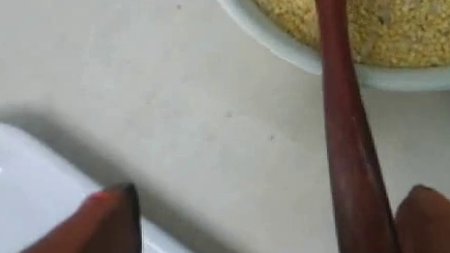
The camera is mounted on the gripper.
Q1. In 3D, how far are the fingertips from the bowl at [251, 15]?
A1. 55 mm

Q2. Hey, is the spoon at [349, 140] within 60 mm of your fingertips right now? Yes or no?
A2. yes

